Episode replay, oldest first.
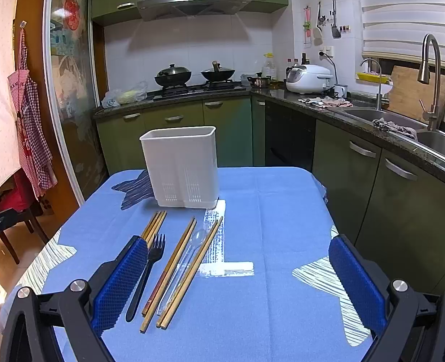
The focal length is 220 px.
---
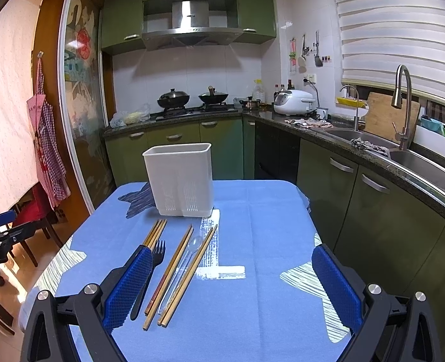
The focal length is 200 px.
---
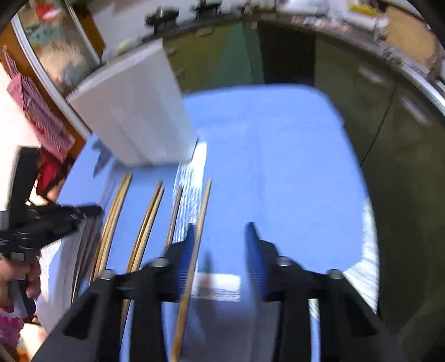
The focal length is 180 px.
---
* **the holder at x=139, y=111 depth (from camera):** 0.169 m
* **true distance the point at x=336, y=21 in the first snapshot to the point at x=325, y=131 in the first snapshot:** 1.066 m
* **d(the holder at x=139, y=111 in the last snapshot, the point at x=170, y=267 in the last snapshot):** 0.165 m
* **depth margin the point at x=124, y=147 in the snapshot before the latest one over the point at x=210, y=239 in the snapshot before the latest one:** 1.201 m
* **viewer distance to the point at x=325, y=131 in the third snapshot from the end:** 0.886 m
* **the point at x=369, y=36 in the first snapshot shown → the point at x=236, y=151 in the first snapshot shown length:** 1.437 m
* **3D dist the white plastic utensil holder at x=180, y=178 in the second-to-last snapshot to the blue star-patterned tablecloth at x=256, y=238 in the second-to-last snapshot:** 0.200 m
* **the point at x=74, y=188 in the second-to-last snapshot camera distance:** 1.061 m
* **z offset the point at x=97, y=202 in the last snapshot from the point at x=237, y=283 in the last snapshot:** 0.098 m
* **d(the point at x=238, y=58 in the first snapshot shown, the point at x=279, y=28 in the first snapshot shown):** 0.531 m
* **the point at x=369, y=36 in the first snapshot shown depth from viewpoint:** 1.010 m
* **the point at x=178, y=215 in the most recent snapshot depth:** 0.202 m
